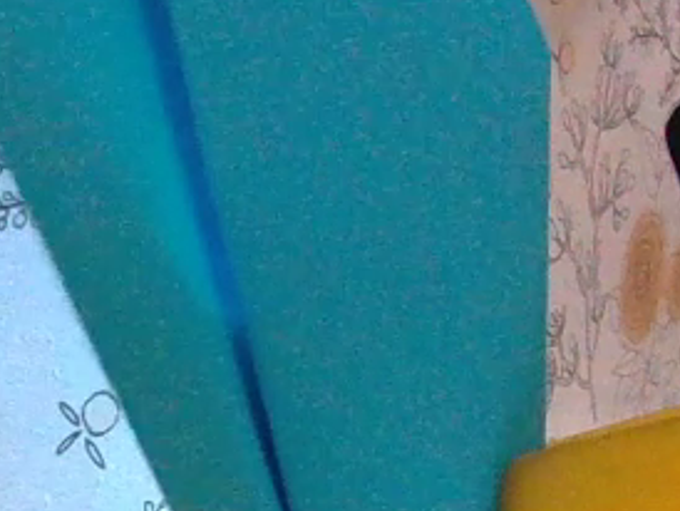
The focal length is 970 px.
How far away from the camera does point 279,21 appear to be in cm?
9.7

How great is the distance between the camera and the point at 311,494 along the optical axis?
88 mm

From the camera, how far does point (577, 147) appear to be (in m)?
0.23

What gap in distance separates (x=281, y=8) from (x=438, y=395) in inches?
1.62

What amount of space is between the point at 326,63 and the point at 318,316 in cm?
2.6

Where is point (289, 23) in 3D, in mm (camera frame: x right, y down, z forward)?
(-5, -22, 97)

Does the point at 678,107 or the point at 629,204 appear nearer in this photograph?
the point at 678,107

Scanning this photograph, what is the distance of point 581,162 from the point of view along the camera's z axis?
0.24m

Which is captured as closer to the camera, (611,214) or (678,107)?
(678,107)

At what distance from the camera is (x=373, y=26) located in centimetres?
10.1

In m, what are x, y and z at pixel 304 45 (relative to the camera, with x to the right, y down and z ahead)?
(-0.004, -0.020, 0.098)

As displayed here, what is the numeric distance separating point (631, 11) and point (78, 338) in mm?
187

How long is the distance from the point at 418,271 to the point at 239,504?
2.9 centimetres

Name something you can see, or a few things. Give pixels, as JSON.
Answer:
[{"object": "paper plane", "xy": [291, 239]}]

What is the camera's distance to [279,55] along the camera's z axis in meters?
0.10

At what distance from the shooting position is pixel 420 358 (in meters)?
0.10

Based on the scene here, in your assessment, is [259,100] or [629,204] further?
[629,204]

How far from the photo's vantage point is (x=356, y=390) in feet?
0.30
